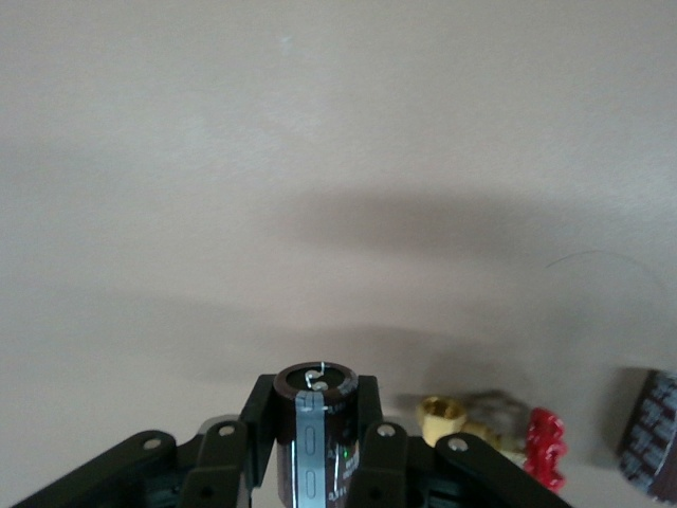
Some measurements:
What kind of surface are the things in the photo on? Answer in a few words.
A plain, smooth, pale grey surface
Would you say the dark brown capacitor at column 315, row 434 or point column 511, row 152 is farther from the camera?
point column 511, row 152
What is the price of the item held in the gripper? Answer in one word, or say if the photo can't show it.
Unknown
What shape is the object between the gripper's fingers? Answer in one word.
Cylindrical
